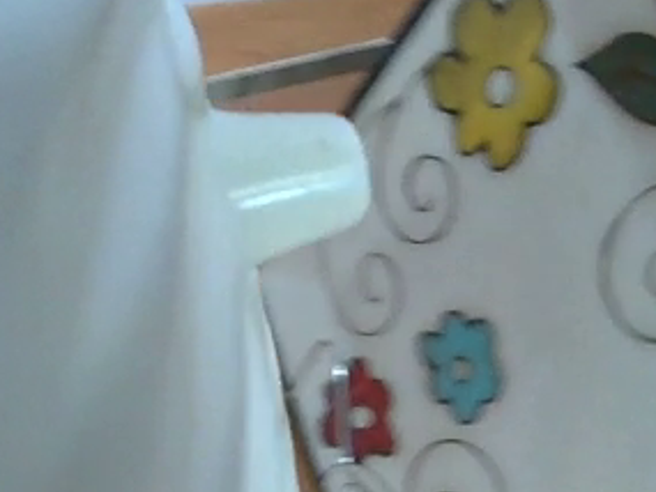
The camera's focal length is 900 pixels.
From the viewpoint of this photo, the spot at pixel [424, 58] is 28.6 centimeters away.
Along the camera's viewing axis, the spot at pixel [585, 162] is 24.5 centimeters out.
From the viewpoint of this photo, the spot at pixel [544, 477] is 25.6 centimeters away.
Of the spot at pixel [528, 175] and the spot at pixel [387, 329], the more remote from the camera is the spot at pixel [387, 329].
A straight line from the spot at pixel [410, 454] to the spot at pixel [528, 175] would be 10.5 centimeters long.
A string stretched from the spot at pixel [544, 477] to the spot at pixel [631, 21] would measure 12.4 centimeters.
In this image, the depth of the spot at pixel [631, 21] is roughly 22.6 centimeters.
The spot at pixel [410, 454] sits 30.6 centimeters from the camera.
